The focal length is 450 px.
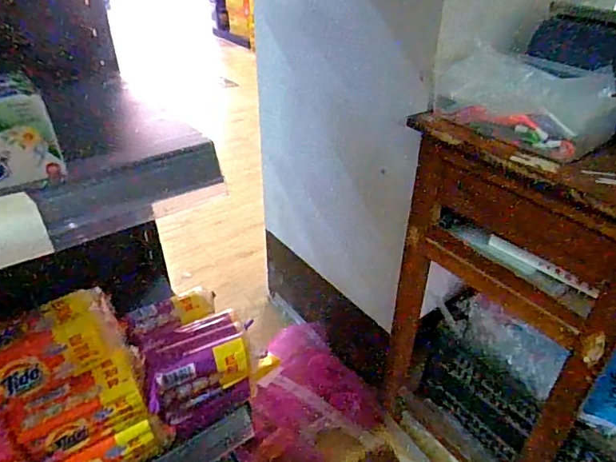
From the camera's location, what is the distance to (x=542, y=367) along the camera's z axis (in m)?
0.779

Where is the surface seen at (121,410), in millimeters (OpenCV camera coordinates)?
(-191, 186, 483)

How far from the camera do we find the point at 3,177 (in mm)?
332

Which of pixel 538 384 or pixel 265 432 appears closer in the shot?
pixel 538 384

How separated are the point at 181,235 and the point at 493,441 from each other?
4.056 feet

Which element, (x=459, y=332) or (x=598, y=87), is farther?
(x=459, y=332)

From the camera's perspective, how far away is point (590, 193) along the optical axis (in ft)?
1.674

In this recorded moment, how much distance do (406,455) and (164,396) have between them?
65.8cm

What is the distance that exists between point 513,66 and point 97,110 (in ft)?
1.808

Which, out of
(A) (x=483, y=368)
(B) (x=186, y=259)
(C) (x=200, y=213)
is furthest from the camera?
(C) (x=200, y=213)

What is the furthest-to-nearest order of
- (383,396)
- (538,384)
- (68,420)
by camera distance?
1. (383,396)
2. (538,384)
3. (68,420)

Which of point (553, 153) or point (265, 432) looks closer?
point (553, 153)

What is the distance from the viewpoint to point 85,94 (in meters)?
0.607

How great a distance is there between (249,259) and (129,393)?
1.082 metres

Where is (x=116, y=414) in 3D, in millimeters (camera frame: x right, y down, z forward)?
(-197, 190, 482)

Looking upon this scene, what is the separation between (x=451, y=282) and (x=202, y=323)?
622mm

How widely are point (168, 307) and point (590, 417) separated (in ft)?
2.364

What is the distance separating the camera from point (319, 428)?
3.427 feet

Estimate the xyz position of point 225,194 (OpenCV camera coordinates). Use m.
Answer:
(-0.331, -0.149, 1.865)

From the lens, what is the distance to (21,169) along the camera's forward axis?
33.5 centimetres

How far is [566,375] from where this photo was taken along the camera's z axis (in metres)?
0.583

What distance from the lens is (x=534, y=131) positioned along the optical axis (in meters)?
0.517

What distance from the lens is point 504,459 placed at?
87.6cm
